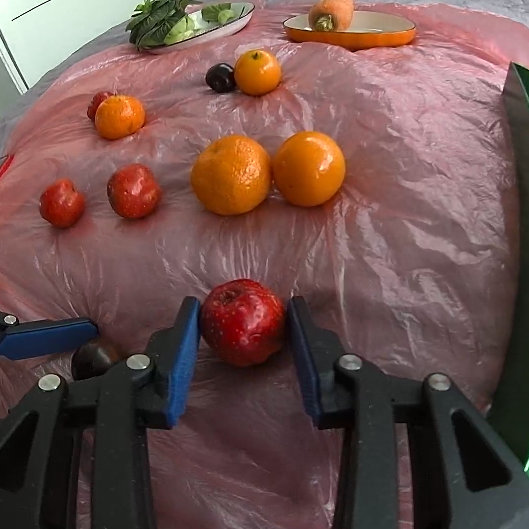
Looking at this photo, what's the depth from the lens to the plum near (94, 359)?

Roughly 11.1 cm

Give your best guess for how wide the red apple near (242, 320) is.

Roughly 2.9 cm

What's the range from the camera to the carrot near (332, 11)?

Roughly 26.7 cm

